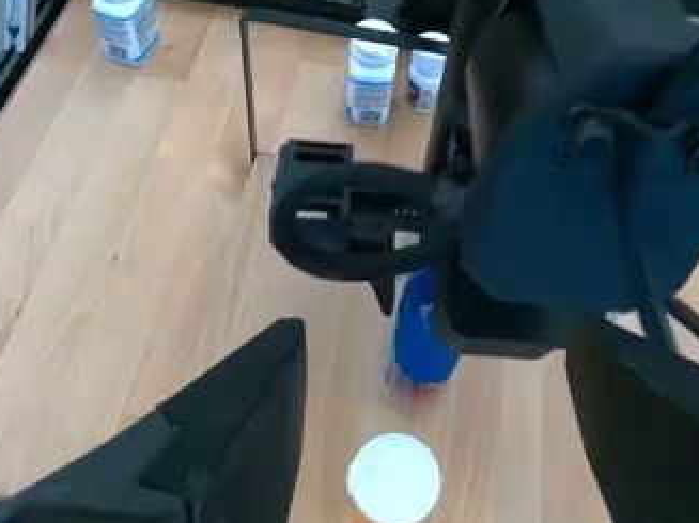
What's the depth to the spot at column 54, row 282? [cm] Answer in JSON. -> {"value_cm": 52.0}
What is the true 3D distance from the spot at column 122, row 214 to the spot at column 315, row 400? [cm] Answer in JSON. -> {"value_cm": 23.1}
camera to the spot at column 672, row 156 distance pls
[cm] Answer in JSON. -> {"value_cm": 14.8}
